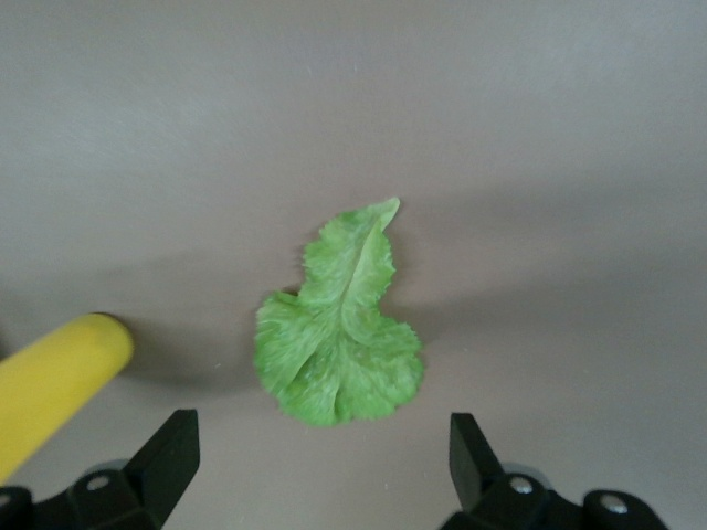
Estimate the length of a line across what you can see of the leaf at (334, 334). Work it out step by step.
Real span ≈ 14.3 cm
Edges: (319, 230), (348, 420)
Span in pixels = √((348 - 319)² + (420 - 230)²) = 192 px
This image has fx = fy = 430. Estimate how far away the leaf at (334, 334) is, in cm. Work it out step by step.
Distance from the camera = focal length · real span / span in pixels = 430 · 14.3 / 192 = 32.0 cm
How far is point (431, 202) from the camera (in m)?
0.281
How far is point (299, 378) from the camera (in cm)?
30.1
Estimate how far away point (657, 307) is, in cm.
30.2
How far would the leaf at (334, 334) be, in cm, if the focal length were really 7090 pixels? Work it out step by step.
Distance from the camera = focal length · real span / span in pixels = 7090 · 14.3 / 192 = 528.1 cm
